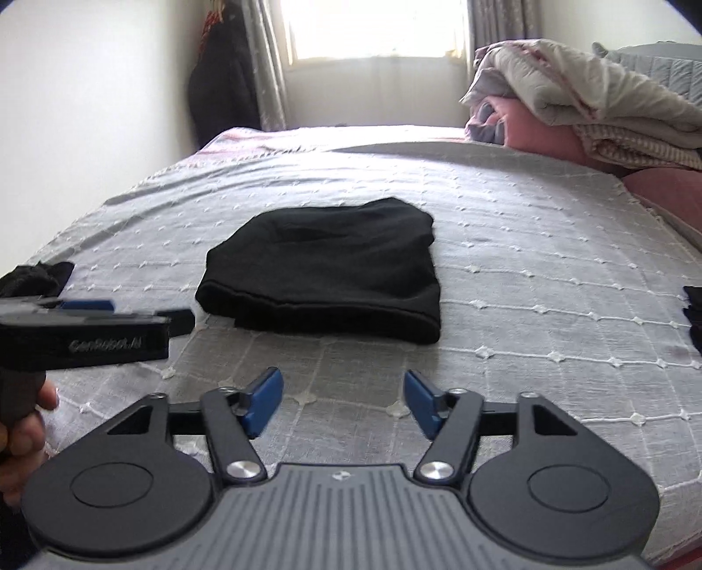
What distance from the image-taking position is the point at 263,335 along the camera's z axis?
0.335 meters

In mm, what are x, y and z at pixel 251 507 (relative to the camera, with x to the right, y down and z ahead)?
(-15, 36, 47)

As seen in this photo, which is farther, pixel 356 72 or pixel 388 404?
pixel 356 72

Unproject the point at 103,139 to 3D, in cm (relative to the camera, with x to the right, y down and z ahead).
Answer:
(-130.0, -88.0, 128.8)

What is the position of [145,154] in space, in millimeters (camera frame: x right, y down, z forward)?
(-1216, -898, 1631)

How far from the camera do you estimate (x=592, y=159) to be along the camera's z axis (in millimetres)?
668

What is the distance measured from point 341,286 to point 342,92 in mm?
2392

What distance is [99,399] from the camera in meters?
0.268

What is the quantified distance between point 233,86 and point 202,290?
2268mm

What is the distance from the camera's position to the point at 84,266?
0.530 metres

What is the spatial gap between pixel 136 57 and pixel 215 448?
2.325 metres

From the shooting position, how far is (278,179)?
0.772 meters

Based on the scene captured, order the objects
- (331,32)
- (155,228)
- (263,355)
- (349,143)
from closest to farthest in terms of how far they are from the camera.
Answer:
(263,355) → (155,228) → (349,143) → (331,32)

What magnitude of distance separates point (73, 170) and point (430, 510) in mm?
1878

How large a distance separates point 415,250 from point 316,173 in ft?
1.619

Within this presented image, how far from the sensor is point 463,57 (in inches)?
71.68

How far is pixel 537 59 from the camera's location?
0.596 meters

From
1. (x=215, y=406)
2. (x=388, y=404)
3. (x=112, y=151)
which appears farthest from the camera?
(x=112, y=151)

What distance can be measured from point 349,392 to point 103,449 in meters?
0.225

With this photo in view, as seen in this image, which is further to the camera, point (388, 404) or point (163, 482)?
point (388, 404)

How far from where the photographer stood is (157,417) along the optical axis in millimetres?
73

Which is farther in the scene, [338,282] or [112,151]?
[112,151]

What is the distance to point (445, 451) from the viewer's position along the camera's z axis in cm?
6.4
